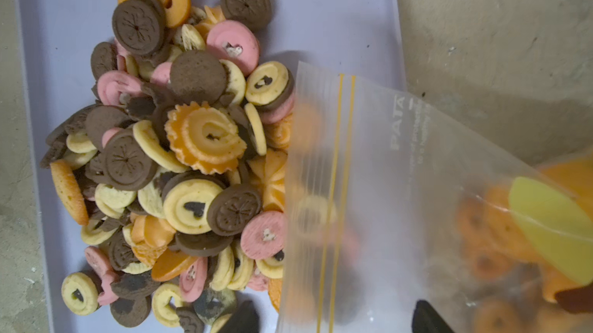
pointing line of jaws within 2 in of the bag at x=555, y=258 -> No
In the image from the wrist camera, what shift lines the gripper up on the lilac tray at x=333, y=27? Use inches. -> 0.1 in to the left, 3.5 in up
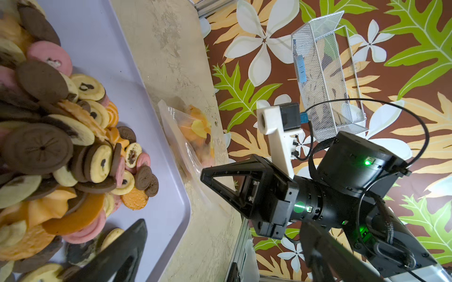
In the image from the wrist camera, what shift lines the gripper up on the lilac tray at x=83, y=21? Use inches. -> 6.4 in to the left, 4.7 in up
